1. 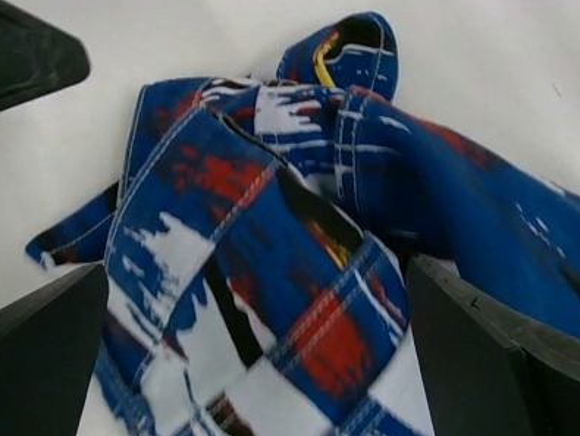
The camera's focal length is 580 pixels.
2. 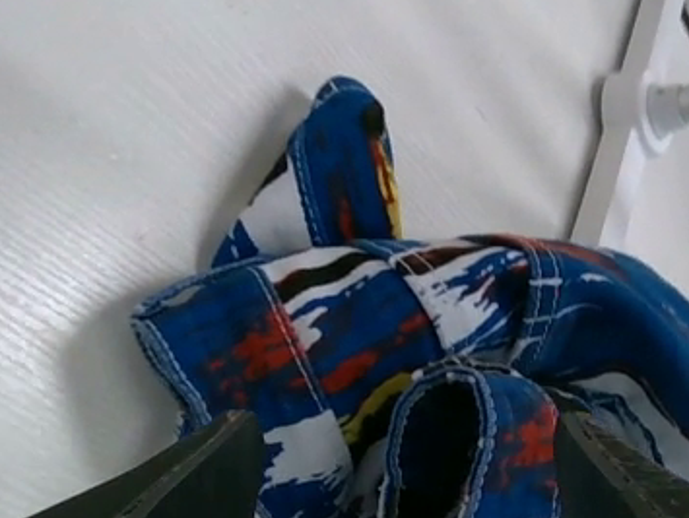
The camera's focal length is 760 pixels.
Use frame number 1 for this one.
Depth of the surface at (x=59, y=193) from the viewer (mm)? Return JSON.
{"answer_mm": 321}
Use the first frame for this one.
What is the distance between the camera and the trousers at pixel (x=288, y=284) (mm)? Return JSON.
{"answer_mm": 215}
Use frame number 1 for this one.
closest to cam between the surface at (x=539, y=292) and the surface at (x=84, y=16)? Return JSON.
{"answer": "surface at (x=539, y=292)"}
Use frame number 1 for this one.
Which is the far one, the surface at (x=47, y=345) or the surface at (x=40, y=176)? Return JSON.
{"answer": "surface at (x=40, y=176)"}
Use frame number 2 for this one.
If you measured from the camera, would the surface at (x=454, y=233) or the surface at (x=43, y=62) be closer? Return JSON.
{"answer": "surface at (x=43, y=62)"}
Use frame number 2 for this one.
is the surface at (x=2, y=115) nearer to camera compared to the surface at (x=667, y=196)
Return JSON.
{"answer": true}
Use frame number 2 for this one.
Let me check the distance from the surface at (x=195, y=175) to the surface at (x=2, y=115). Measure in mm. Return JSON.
{"answer_mm": 61}
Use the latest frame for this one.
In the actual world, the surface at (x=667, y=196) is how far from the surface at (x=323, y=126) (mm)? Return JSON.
{"answer_mm": 362}
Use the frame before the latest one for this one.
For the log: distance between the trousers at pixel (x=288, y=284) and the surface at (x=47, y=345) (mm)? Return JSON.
{"answer_mm": 113}
